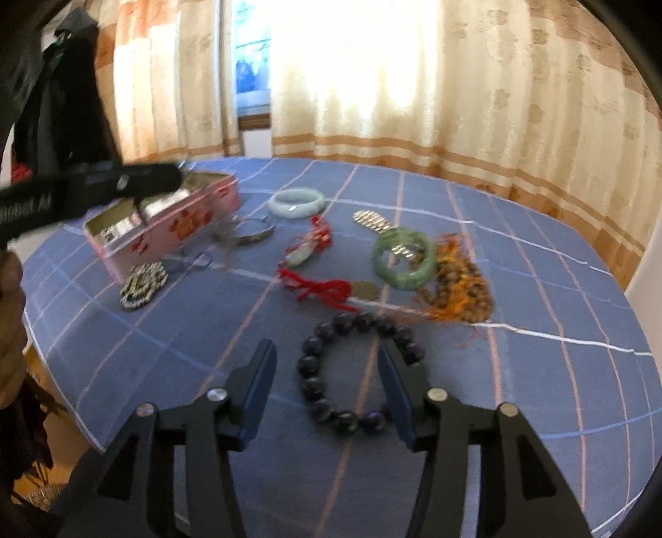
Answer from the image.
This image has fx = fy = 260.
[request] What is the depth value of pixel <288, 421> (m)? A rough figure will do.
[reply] The depth is 0.12 m.
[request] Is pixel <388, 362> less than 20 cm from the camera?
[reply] Yep
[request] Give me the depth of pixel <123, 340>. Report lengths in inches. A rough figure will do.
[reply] It's about 6 in away.
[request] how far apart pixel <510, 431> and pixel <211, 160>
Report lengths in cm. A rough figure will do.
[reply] I'd say 71 cm.
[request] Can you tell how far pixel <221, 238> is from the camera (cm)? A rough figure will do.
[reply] Maybe 26 cm.
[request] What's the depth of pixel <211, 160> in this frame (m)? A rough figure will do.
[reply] Pixel <211, 160> sits about 0.56 m away.
